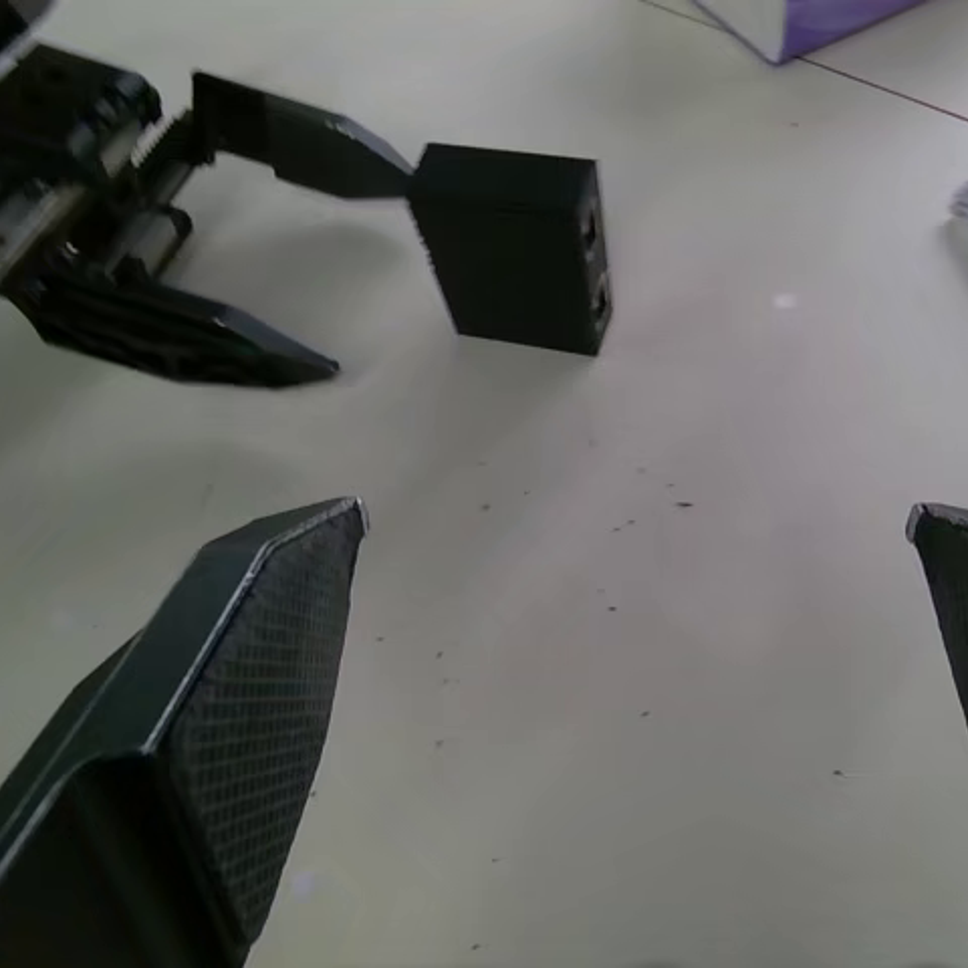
Operator: From this photo, how wide is the small black box?
Robot: About 1.9 in.
Operator: I want to know how far the small black box is from the camera.
Robot: About 7.7 in.
